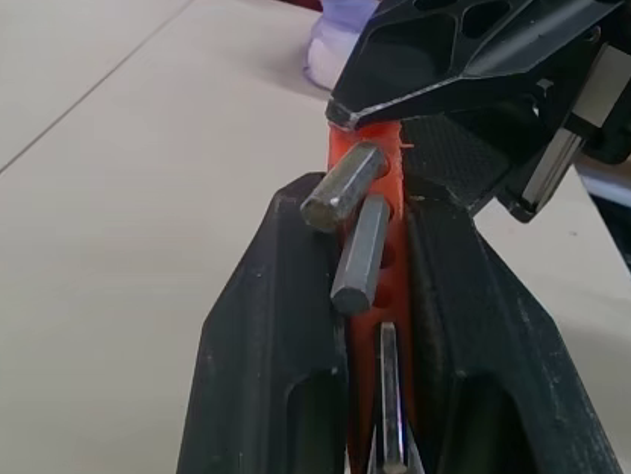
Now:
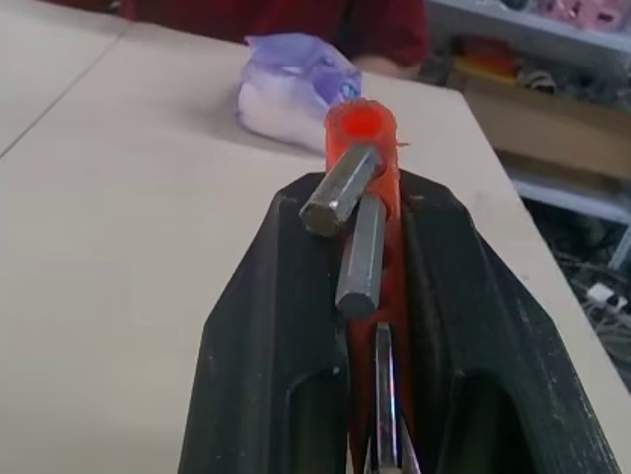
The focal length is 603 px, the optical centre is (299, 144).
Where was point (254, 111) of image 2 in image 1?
[321, 66]
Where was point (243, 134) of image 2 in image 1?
[310, 87]
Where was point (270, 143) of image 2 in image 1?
hidden
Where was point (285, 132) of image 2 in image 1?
hidden
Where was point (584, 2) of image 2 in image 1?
out of view
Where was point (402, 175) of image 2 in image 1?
on the gripper
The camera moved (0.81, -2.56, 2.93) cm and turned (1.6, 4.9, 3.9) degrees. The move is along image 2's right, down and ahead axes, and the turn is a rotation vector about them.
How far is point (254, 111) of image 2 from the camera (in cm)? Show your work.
Match in image 1: (321, 66)
Lens distortion: small
Without the rotation = (321, 66) rotated by (-1.6, -4.9, -3.9) degrees = (265, 83)
Disparity in y = 83 - 111 = -28 px
Pixels from centre = 83 - 144 = -61 px
Depth = (focal length · move down - pixels from centre · move ahead) / disparity = (603 · (-2.56) - (-61) · 2.93) / (-28) = (-1543.68 - (-178.73)) / (-28) = -1364.95 / (-28) = 48.7 cm
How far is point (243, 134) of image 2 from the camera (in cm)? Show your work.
Match in image 1: (310, 87)
Lens distortion: small
Without the rotation = (310, 87) rotated by (-1.6, -4.9, -3.9) degrees = (255, 105)
Disparity in y = 105 - 134 = -29 px
Pixels from centre = 105 - 144 = -39 px
Depth = (focal length · move down - pixels from centre · move ahead) / disparity = (603 · (-2.56) - (-39) · 2.93) / (-29) = (-1543.68 - (-114.27)) / (-29) = -1429.41 / (-29) = 49.3 cm
